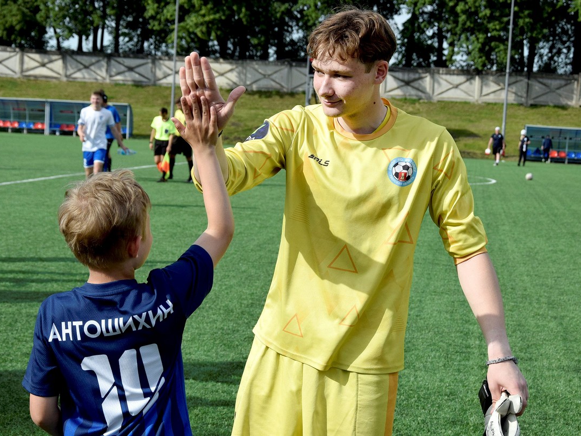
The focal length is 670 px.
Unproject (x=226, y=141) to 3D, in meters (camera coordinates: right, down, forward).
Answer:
(-3.57, -4.26, 37.59)

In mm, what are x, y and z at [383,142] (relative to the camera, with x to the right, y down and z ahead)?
(329, -266, 2387)

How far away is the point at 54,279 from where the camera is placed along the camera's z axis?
22.4 ft

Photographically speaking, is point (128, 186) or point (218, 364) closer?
point (128, 186)

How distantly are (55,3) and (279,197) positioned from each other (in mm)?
46994

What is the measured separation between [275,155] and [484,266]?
0.82 metres

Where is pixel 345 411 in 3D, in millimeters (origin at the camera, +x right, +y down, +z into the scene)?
(190, 663, 2315)

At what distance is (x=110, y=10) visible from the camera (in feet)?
182

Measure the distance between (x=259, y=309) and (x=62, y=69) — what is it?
51.3 m

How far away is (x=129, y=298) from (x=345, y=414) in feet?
2.78

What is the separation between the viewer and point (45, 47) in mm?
64241

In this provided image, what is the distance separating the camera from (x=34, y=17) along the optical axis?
2180 inches

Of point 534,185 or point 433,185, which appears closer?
point 433,185

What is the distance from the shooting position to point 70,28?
54993mm

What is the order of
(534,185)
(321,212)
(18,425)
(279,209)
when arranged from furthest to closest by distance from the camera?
(534,185), (279,209), (18,425), (321,212)

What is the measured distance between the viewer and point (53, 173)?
17.2m

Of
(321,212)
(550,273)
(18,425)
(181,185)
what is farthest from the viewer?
(181,185)

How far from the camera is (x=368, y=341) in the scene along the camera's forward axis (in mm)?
2346

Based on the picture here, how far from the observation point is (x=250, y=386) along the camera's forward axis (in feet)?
8.00

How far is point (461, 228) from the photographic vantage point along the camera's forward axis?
7.57 ft

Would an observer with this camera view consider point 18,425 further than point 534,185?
No

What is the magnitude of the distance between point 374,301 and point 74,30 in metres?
58.0

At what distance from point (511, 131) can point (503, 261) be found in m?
38.2
